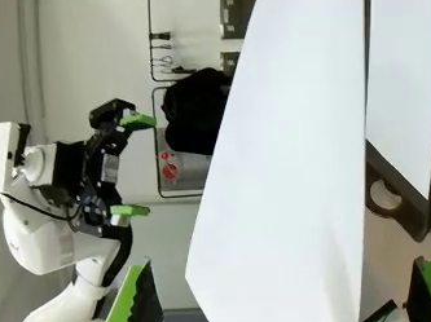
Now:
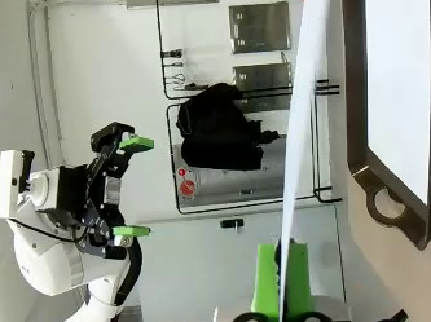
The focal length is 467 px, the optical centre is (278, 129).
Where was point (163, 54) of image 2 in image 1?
[152, 36]
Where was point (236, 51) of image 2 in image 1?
[225, 36]
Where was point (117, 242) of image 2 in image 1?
[114, 221]
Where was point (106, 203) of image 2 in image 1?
[104, 181]
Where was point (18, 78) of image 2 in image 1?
[5, 53]
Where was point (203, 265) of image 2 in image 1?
[182, 249]
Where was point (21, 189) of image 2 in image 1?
[16, 163]
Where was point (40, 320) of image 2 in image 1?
[17, 301]
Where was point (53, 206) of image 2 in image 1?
[49, 182]
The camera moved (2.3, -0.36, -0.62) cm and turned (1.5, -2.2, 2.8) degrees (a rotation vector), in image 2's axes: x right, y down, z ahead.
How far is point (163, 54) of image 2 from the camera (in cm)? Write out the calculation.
In image 1: (152, 36)
Lens distortion: too large to triangulate
Depth ≈ 367.8 cm
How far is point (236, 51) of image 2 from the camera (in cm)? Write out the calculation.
In image 1: (225, 36)
Lens distortion: small
With the camera's turn undone = (225, 36) rotated by (-1.5, 2.2, -2.8) degrees = (239, 51)
Disparity in x = 239 - 236 = 3 px, too small to triangulate
Depth ≈ 377.0 cm
